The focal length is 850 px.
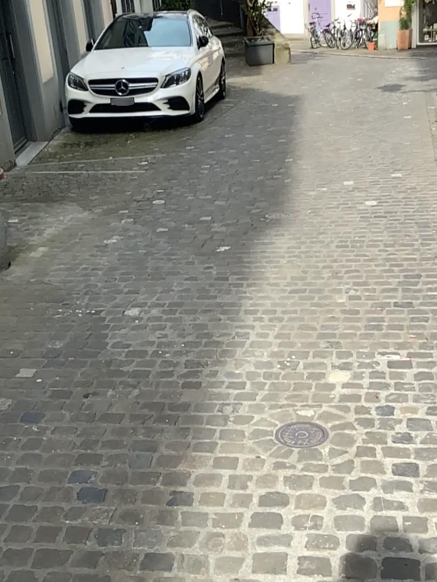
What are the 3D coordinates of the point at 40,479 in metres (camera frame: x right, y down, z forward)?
(-0.58, 0.61, 2.81)

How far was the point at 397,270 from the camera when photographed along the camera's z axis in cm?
449

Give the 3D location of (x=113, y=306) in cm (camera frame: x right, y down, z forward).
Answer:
(-53, 8, 431)

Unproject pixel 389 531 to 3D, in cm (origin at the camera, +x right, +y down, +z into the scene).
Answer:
(48, 68, 245)

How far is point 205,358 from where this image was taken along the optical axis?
3.65 metres

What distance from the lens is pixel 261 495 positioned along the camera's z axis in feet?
8.72

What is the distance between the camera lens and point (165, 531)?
8.23ft

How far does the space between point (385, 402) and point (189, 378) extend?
0.80 meters

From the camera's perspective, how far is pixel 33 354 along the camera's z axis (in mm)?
3788

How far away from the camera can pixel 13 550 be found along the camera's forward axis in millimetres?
2453

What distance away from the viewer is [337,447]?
2.90 m

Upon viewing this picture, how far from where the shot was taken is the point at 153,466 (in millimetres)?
2847

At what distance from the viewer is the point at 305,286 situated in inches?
173
